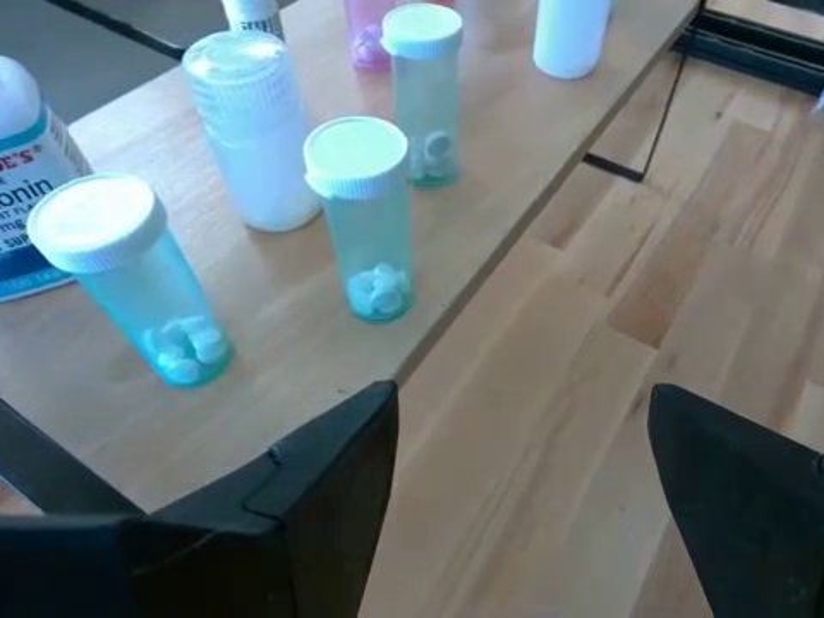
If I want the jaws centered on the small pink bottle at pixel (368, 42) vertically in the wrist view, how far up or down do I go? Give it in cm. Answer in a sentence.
The small pink bottle at pixel (368, 42) is 8.8 centimetres up.

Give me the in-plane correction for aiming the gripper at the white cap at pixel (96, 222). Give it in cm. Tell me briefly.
Approximately 9.4 centimetres to the left and 3.3 centimetres up.

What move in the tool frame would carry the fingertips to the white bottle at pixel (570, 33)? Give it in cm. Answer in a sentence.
The hand-frame displacement from the fingertips to the white bottle at pixel (570, 33) is 3.0 centimetres to the right, 9.1 centimetres up and 19.7 centimetres forward.

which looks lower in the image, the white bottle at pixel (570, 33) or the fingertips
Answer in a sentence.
The fingertips are lower in the image.

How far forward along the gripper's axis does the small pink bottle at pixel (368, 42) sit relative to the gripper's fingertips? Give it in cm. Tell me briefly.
Still 20.2 centimetres.

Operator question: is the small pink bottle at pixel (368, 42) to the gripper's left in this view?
yes

